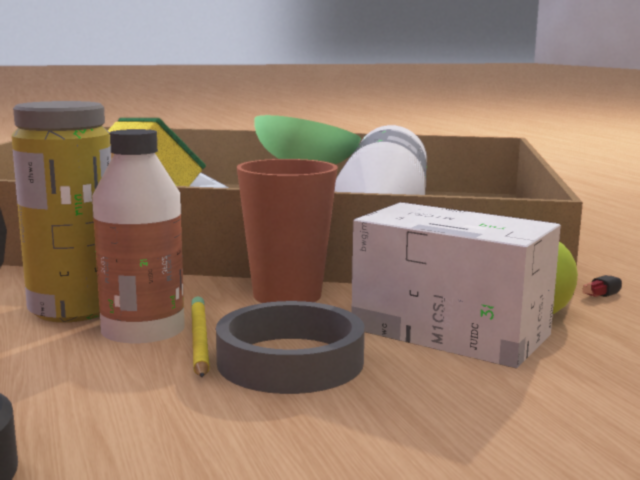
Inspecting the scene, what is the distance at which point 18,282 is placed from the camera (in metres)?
0.641

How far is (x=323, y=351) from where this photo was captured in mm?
446

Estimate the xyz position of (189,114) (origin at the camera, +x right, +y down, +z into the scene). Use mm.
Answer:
(-327, -315, 1971)

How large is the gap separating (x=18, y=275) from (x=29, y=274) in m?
0.124

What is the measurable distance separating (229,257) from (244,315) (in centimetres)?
15.5

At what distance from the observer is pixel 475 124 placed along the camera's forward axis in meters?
1.812

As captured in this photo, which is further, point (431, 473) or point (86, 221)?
point (86, 221)

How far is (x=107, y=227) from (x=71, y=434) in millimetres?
148

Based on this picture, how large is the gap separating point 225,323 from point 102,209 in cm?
10.8

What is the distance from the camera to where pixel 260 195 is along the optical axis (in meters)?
0.563

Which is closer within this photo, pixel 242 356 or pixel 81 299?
pixel 242 356

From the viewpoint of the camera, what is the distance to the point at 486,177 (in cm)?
100.0

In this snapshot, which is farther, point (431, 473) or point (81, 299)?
point (81, 299)

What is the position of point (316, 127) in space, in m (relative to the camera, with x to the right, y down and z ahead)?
(-0.004, -0.118, 0.821)

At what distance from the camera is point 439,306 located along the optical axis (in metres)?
0.503

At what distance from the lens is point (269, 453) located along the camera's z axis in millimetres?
383

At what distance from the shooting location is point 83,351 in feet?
1.652
